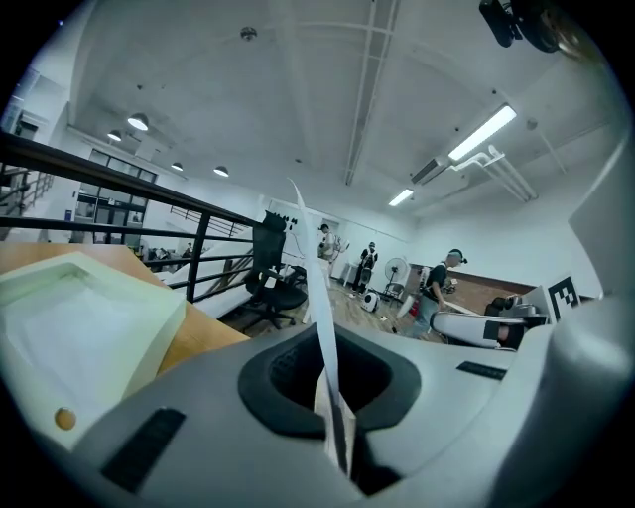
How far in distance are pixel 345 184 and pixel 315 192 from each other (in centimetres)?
113.4

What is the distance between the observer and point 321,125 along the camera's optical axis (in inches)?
108.46

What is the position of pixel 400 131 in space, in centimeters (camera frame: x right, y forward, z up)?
(152.6, 218.4, 226.2)

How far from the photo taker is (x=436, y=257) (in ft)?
12.111

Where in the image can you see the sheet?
[312, 267]

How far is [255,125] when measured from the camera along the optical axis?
2.939 m

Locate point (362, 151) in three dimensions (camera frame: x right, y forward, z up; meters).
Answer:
(1.000, 3.034, 2.313)

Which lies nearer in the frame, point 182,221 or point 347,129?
point 347,129

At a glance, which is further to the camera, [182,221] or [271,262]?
[182,221]

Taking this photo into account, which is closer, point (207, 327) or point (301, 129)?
point (207, 327)

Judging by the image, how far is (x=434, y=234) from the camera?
4.047m

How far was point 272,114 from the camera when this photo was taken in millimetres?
2536

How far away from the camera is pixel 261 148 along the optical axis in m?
3.982

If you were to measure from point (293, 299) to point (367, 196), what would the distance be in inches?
188.45

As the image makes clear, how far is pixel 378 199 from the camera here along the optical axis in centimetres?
502.2

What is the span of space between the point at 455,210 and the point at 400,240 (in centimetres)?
211.2

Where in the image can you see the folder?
(79,333)

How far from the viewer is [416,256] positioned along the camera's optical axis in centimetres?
462.1

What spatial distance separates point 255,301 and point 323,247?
2.591 meters
